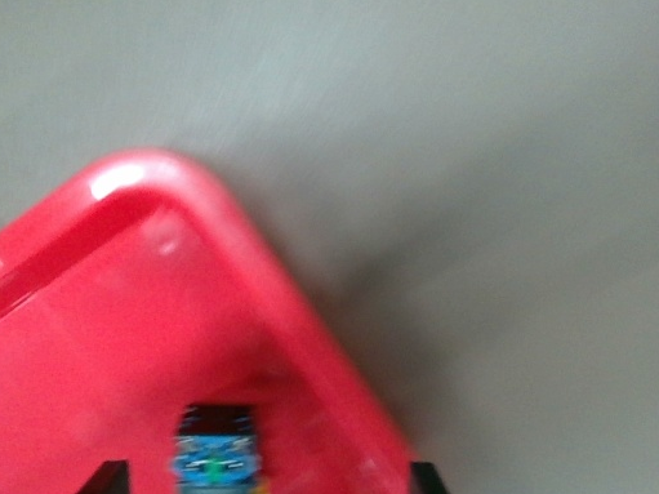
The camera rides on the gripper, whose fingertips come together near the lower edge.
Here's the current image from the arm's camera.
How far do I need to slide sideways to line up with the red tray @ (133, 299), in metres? Estimate: 0.064 m to the left.
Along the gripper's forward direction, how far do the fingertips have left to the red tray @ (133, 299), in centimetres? It's 6.0 cm.
